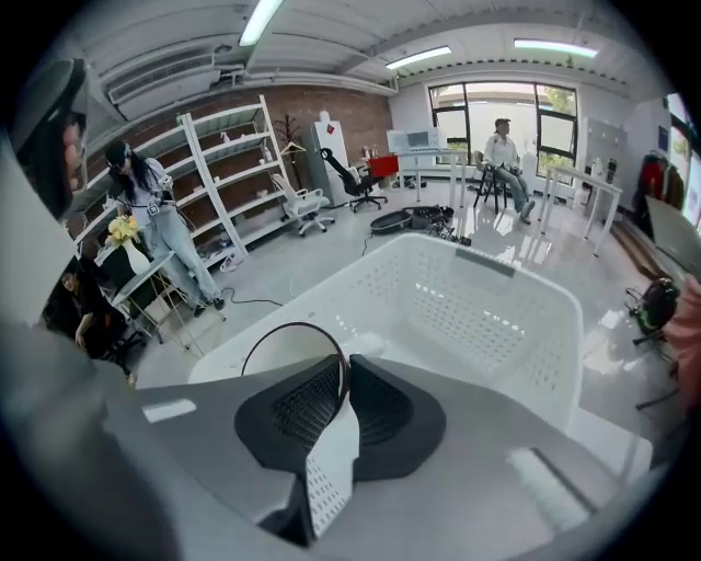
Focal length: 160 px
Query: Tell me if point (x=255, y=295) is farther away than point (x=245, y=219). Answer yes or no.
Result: no
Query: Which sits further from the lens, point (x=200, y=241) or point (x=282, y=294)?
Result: Point (x=200, y=241), I'd say.
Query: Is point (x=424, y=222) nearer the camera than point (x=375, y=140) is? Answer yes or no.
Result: yes
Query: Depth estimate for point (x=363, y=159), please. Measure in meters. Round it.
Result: Roughly 3.5 m from the viewpoint.
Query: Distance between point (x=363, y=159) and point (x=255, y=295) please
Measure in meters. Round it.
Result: It's about 3.9 m.
